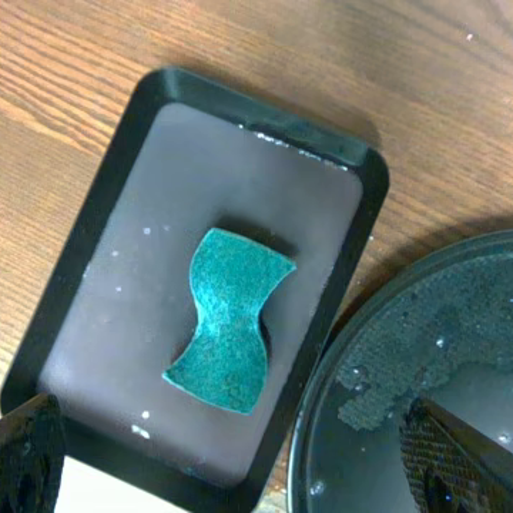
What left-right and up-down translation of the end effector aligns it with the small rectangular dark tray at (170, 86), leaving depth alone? 0.047 meters left, 0.035 meters up
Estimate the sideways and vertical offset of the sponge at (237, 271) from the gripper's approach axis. 0.003 meters right, 0.078 meters down
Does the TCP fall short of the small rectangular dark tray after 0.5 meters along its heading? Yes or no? No
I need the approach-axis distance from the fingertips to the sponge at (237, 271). ~0.213 meters
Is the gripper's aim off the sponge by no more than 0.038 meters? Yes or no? No
